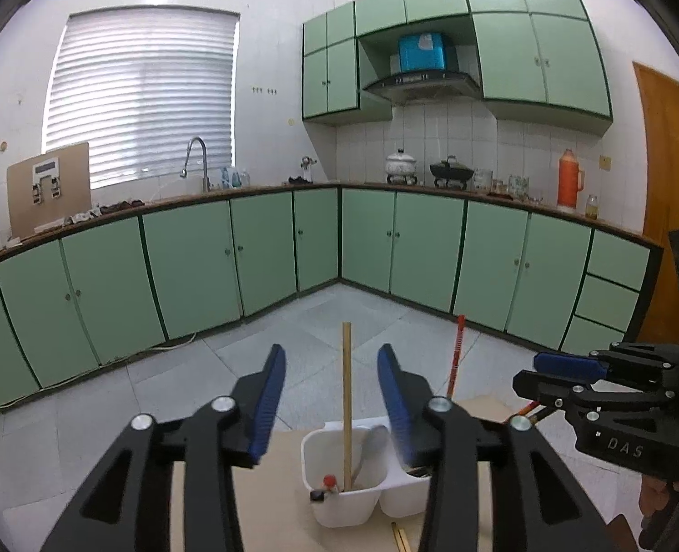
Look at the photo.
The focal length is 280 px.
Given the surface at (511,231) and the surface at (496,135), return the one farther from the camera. the surface at (496,135)
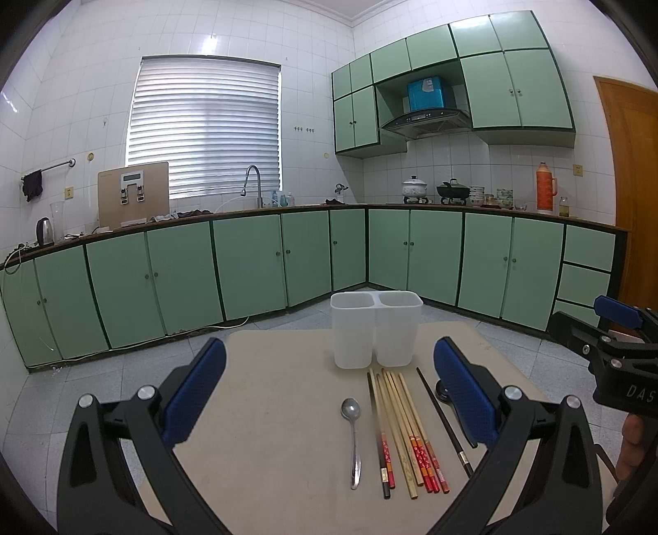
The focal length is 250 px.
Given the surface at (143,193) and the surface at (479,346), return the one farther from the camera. the surface at (143,193)
